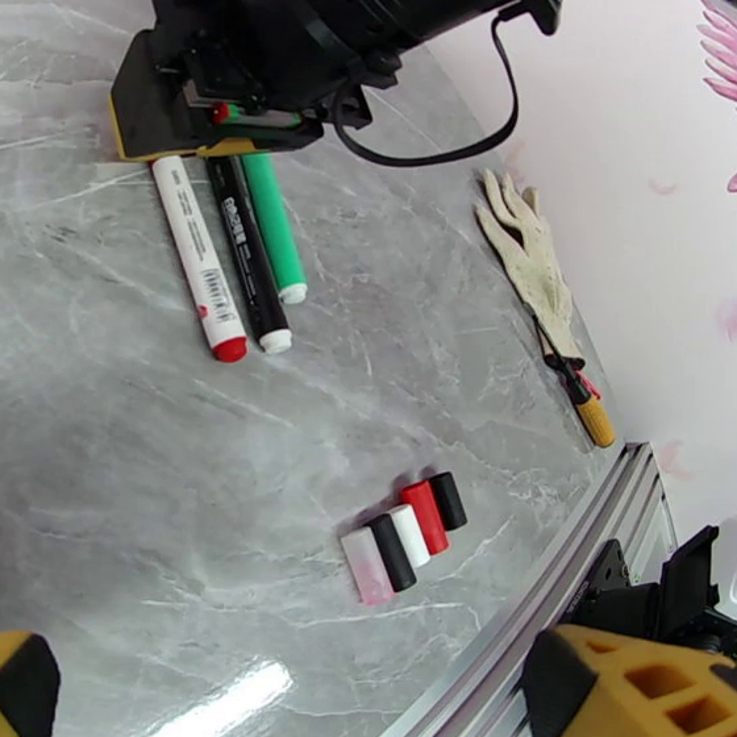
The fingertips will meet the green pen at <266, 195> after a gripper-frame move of 0.6 inches left, 2.0 inches up and 9.6 inches forward.
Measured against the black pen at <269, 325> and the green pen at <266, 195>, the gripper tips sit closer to the black pen.
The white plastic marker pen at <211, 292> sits 9.5 inches from the camera.
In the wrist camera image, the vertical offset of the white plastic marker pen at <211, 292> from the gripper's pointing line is 0.6 inches up.
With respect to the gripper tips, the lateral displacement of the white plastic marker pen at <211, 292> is 1.5 inches left.
